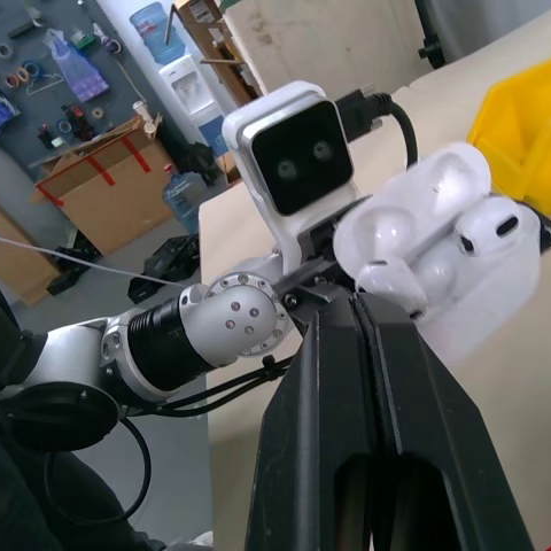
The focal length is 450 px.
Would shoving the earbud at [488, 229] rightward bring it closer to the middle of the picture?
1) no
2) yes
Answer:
1
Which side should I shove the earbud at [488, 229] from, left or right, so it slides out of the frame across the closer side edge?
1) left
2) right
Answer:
1
